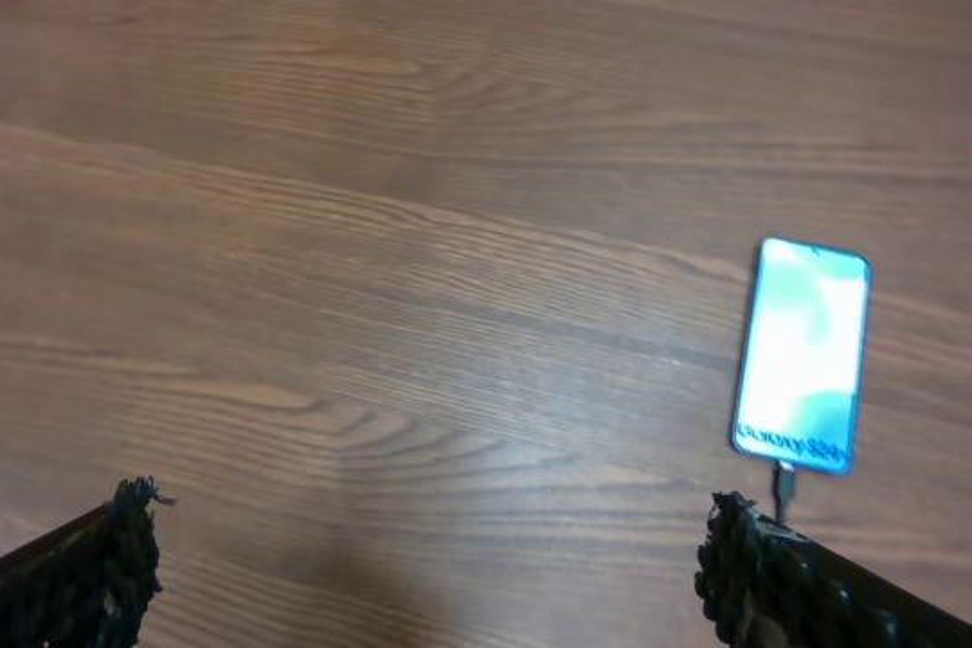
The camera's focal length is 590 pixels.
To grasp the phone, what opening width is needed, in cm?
about 7.7 cm
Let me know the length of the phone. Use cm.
about 15.8 cm
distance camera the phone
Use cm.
about 39.5 cm
